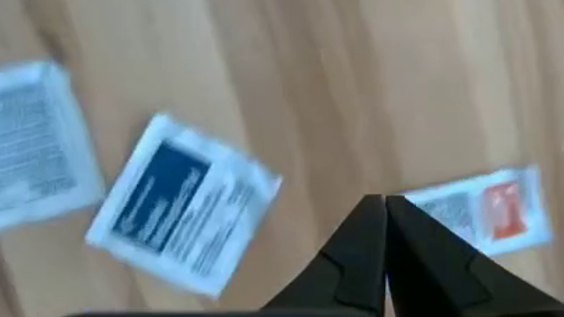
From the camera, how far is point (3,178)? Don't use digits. One hundred sixty-four millimetres.
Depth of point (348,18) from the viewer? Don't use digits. One hundred sixty-one millimetres.
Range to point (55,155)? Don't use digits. One hundred sixty-four millimetres.
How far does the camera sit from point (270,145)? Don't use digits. One hundred sixty-five millimetres.
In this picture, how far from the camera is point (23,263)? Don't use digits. One hundred sixty-eight millimetres.
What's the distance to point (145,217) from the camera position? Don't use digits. One hundred sixty-seven millimetres.
